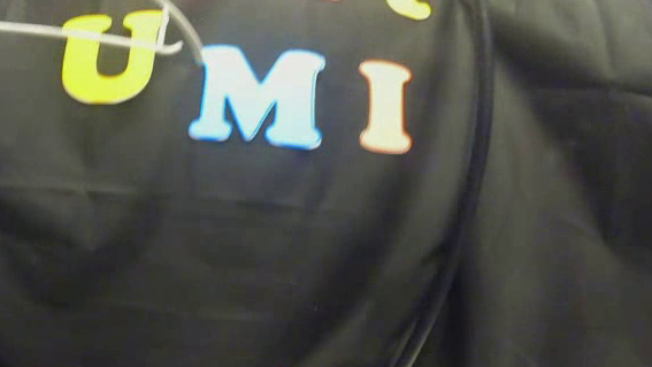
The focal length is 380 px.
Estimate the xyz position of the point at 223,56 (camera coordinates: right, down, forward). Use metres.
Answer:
(-0.239, -0.379, 0.894)

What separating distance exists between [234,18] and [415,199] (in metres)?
0.758

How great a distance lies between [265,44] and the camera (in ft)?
3.038

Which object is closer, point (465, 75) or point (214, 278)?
point (214, 278)

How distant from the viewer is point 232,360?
98.3 cm

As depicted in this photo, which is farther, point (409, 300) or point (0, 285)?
point (409, 300)

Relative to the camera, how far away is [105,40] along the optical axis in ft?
2.488

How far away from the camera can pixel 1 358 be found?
692mm

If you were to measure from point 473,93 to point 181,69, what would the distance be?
2.912ft

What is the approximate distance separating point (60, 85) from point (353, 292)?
1.075 metres

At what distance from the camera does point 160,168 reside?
2.812 ft

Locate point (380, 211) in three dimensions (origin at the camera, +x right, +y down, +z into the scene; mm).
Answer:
(160, 86, 1076)

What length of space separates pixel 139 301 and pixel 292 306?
445mm

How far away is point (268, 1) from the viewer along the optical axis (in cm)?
92.3

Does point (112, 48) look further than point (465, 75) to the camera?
No

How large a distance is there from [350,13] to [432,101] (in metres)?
0.375

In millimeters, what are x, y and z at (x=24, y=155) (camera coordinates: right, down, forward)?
(-759, -109, 722)

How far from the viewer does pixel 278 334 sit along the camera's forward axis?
3.380 ft

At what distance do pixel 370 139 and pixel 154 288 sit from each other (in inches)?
29.79

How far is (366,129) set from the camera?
3.375 feet

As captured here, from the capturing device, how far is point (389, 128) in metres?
1.050
